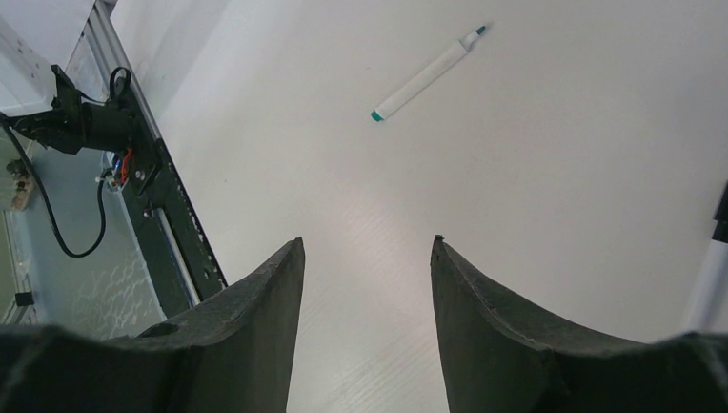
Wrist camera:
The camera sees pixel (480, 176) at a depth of 29.9 cm.
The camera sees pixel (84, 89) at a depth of 72.3 cm.
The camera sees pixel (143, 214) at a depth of 57.1 cm.
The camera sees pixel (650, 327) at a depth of 23.3 cm.
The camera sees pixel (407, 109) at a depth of 33.9 cm.
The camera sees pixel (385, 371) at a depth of 33.5 cm.
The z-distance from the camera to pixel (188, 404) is 5.7 cm.
